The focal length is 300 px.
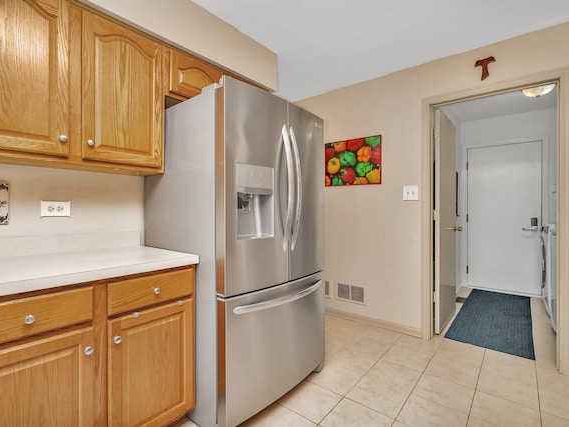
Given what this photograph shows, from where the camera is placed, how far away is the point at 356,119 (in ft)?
9.79

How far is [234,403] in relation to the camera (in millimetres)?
1424

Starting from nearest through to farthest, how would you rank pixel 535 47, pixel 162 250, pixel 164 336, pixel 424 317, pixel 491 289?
pixel 164 336 < pixel 162 250 < pixel 535 47 < pixel 424 317 < pixel 491 289

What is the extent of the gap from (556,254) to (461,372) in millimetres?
1077

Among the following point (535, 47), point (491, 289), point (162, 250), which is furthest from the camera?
point (491, 289)

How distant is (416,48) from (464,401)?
2.48 meters

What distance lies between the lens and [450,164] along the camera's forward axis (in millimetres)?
3123

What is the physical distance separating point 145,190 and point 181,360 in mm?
1099

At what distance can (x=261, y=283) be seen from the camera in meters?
1.55

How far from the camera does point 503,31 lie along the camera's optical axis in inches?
85.2

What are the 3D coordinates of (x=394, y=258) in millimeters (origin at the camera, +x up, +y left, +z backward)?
(-417, -1011, -2770)

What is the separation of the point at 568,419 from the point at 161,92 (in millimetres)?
2869

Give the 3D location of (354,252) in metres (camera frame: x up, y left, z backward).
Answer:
(-0.39, -0.70, -3.00)

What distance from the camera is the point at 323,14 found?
193cm

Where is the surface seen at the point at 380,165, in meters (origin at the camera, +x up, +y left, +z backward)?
(0.45, -0.90, -2.84)

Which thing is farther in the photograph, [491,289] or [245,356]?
[491,289]

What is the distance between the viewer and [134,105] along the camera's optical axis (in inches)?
61.6

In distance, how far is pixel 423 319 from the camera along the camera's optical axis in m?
2.62

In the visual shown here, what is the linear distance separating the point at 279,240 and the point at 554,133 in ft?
13.4

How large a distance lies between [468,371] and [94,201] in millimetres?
2727

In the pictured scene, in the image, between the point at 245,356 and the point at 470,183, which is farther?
the point at 470,183

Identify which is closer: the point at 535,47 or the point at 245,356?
the point at 245,356

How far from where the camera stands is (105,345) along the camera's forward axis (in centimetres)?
119
